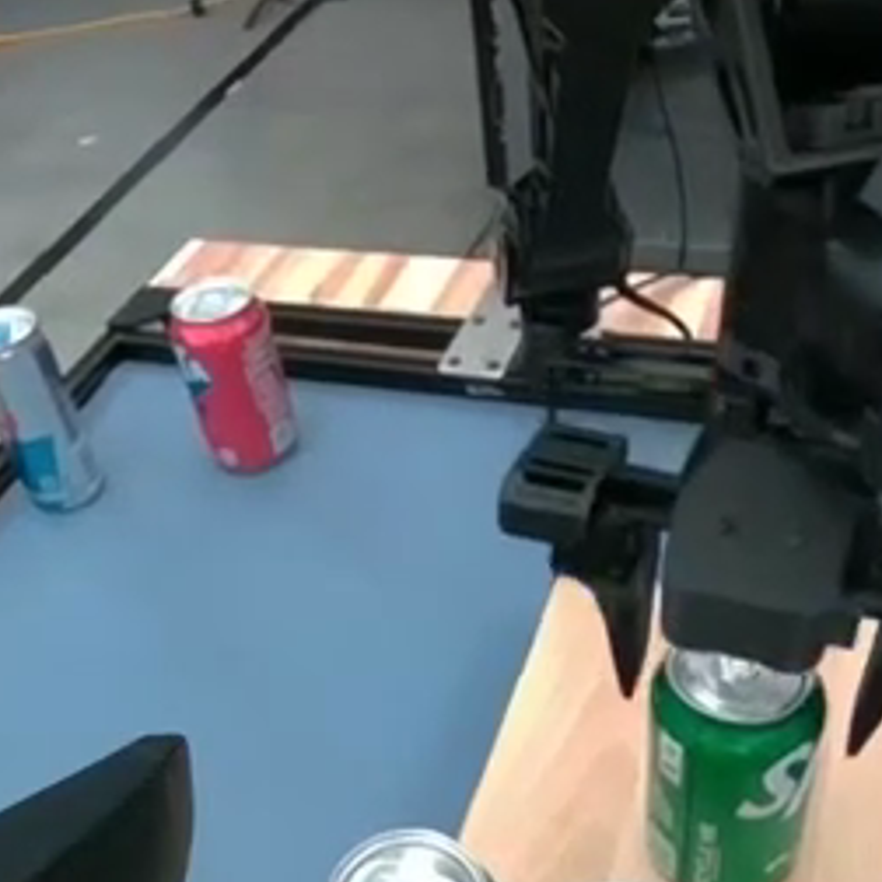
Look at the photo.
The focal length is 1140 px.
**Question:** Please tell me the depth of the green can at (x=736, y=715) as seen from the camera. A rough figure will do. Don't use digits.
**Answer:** four hundred seven millimetres

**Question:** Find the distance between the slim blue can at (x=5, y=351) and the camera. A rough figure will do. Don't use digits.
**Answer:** seven hundred twenty-two millimetres

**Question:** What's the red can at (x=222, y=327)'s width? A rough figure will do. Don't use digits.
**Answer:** sixty-two millimetres

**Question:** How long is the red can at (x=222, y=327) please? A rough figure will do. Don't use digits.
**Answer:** one hundred thirty-one millimetres

